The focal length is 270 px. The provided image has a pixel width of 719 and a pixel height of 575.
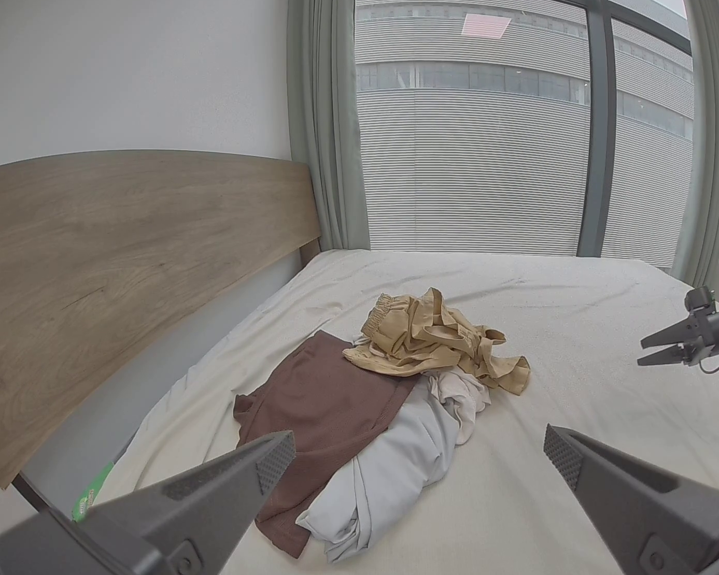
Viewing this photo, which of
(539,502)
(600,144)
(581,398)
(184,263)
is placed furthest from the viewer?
(600,144)

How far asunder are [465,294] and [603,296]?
52.8 cm

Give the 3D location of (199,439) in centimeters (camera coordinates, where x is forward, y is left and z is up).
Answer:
(37.8, 27.0, -23.8)

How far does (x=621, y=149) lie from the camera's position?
0.960 meters

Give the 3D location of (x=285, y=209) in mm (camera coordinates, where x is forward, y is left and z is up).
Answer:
(1118, 317, 325)

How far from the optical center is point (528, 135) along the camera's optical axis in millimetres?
1177

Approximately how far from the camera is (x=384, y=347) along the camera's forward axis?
507 mm

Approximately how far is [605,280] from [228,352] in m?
1.367

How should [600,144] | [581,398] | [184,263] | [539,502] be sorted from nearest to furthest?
[539,502], [581,398], [184,263], [600,144]

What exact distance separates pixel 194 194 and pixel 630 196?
204.3 cm

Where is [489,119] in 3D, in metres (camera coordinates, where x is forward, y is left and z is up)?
(1.202, -0.659, 0.929)

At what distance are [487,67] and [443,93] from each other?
0.965ft

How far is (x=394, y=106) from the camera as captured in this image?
4.233ft

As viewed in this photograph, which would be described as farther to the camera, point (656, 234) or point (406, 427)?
point (656, 234)

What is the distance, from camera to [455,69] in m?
1.148

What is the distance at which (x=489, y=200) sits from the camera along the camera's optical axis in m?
1.349

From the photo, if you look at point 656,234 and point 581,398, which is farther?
point 656,234

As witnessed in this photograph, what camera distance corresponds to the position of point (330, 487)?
25.8 cm

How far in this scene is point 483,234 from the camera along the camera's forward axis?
141.2 cm

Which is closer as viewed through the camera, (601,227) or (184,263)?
(184,263)

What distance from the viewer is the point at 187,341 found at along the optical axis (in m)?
0.626

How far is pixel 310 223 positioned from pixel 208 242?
0.709m

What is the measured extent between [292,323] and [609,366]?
79.3 cm
